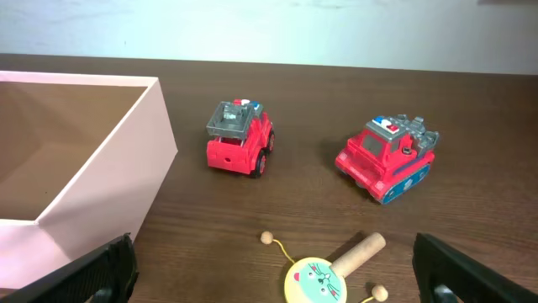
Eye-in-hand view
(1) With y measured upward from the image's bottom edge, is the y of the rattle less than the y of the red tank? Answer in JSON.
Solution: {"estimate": "yes"}
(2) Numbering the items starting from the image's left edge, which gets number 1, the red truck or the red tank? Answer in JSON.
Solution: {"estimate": "the red truck"}
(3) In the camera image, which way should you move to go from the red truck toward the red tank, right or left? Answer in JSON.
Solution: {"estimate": "right"}
